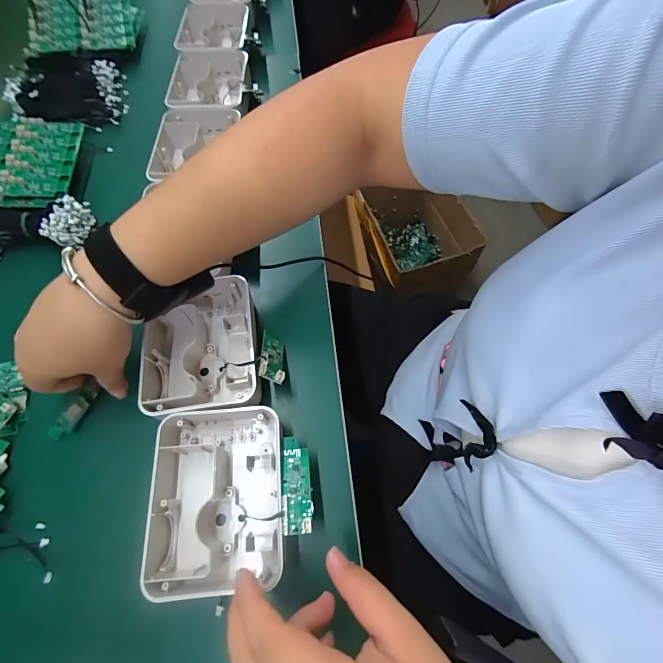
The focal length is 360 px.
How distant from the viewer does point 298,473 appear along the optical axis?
0.29m

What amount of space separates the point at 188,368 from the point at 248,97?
369 millimetres

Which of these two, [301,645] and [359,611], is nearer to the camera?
[301,645]

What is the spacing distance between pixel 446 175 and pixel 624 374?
155 millimetres

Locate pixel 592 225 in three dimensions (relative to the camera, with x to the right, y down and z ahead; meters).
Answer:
(0.152, -0.063, 0.211)

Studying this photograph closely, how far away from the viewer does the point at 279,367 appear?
0.33 m

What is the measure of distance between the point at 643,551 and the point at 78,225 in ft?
1.75

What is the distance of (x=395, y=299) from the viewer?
623 mm

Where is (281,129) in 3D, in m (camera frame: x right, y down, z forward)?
(-0.033, -0.132, 0.228)

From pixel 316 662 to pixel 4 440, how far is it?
1.059 ft

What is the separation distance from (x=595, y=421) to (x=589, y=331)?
5.3 centimetres

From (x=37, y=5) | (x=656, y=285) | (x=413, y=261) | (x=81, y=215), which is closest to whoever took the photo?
(x=656, y=285)

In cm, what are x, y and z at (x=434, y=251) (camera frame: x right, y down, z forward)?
(31.4, -24.9, 110.4)

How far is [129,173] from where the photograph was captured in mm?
490

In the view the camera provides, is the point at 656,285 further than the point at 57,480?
No

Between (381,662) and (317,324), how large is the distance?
28.5cm

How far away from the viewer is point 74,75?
49.3 cm

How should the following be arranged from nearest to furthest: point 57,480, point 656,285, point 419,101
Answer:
point 656,285
point 419,101
point 57,480

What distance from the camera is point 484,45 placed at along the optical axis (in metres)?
0.20

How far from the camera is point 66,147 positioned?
426mm

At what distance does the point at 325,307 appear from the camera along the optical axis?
16.08 inches

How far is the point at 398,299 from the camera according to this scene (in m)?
0.62

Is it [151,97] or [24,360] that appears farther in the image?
[151,97]
